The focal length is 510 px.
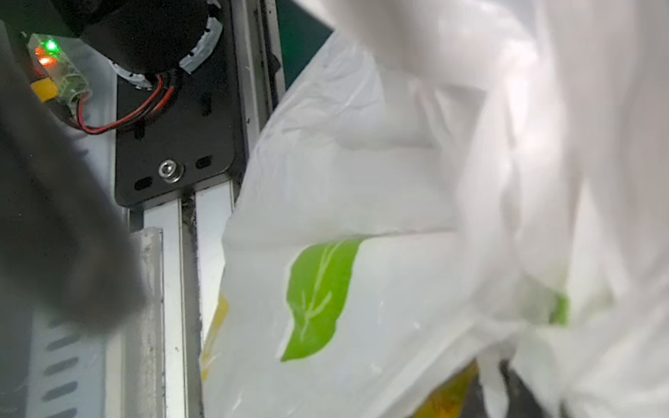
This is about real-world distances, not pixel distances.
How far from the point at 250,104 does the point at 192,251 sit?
0.083 m

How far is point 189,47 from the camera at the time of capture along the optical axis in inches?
13.09

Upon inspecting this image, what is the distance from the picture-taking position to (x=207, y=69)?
34.3cm

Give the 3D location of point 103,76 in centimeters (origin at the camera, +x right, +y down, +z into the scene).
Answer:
(-13.9, -8.2, 37.3)

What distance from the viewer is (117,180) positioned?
34.3cm

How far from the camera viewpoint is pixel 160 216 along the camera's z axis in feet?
1.096

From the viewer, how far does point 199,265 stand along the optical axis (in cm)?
31.9

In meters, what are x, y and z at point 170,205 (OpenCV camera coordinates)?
(-0.086, -0.005, 0.334)

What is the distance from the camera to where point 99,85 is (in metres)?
0.371

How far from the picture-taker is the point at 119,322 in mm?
324

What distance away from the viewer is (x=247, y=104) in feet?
1.100

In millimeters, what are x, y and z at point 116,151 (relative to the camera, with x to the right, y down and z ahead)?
(-123, -36, 356)

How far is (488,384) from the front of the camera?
0.079 meters
